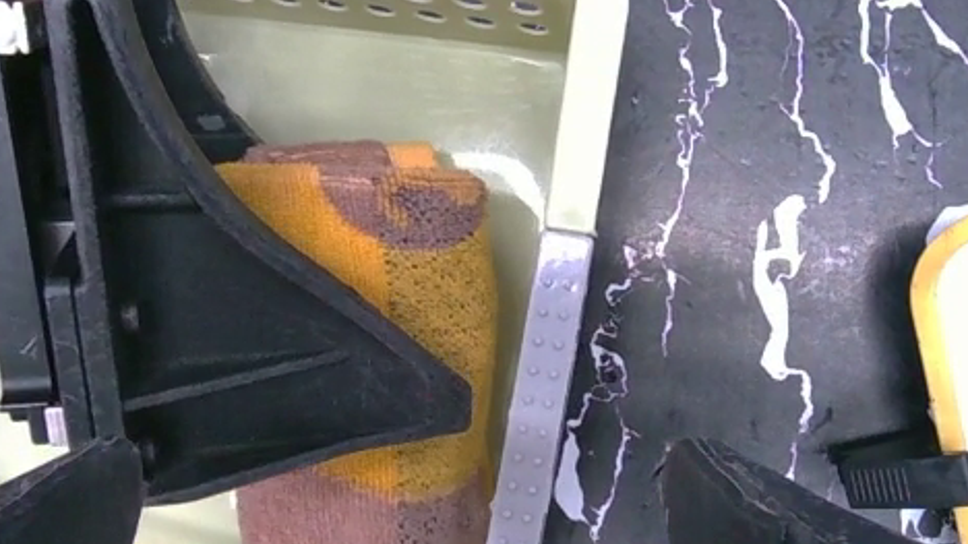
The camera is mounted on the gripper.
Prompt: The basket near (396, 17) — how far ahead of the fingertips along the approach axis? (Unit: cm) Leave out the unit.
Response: 15.7

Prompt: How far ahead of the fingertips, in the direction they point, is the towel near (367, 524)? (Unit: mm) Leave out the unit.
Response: 27

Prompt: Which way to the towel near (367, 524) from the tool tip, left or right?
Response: left

